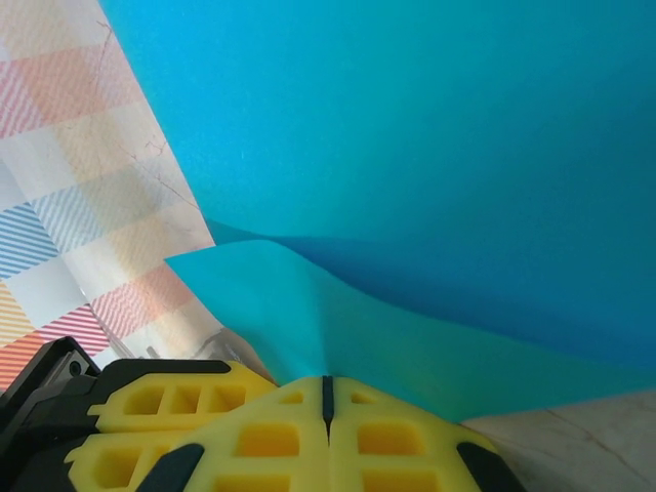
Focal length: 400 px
Q: Estimate the real-world distance between the spot at 439,369 and the spot at 321,19. Measure in centimetres. No need to be exact.
A: Close to 5cm.
Q: How much distance separates the camera from the spot at 390,327 in centimetres? No need to be exact.
A: The camera is 7cm from the spot at 390,327.
Q: Looking at this photo, is the spot at 439,369 or the spot at 554,252 farther from where the picture was taken?
A: The spot at 439,369 is the more distant one.
